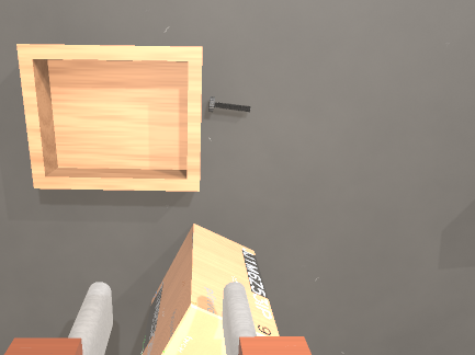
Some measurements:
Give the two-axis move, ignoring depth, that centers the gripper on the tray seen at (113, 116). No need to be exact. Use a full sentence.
The end effector points straight at the tray after shifting 40 mm left and 55 mm up.
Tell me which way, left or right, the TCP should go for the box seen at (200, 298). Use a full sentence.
To bring the tool in line with the box seen at (200, 298), nudge it right.
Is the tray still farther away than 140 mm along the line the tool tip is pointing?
No.
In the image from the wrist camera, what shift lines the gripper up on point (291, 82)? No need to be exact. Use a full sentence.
The sideways and vertical offset from the gripper's axis to point (291, 82) is 74 mm right and 76 mm up.
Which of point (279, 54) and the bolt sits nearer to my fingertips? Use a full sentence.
Of the bolt and point (279, 54), the fingertips are closer to the bolt.
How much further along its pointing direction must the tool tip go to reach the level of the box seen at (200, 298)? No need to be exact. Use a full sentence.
The gripper's remaining advance to be level with the box seen at (200, 298) is 30 mm.
